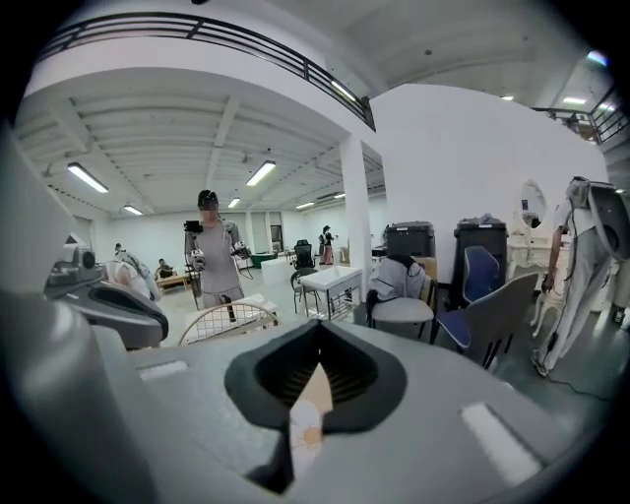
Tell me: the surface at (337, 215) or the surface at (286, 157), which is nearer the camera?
the surface at (286, 157)
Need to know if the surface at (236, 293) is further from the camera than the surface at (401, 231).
no
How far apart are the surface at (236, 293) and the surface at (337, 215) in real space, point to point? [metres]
about 4.94m
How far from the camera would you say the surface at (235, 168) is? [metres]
about 2.76m
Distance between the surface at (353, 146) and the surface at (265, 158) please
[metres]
about 1.80m
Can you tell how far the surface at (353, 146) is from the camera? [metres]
about 1.79m
